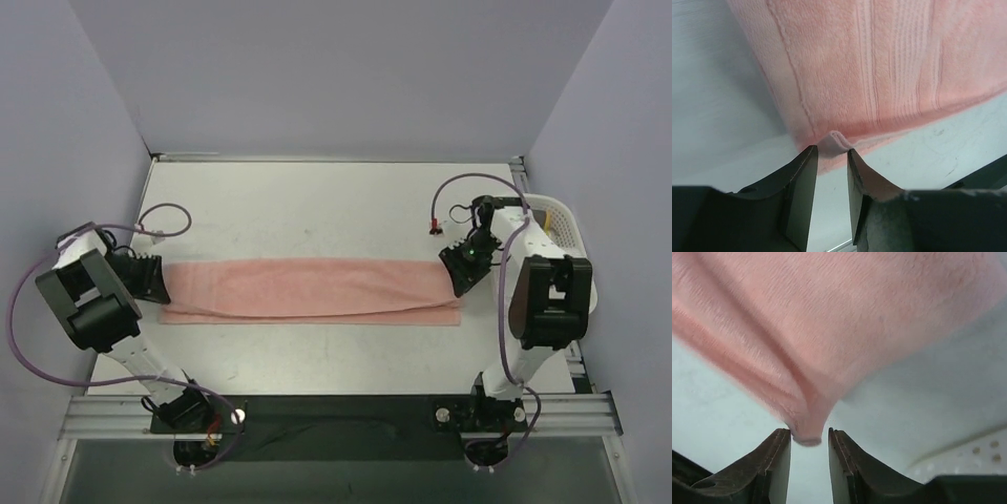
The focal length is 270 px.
Report the depth value at the towel @ [818, 315]. No need to be exact. ~0.16 m
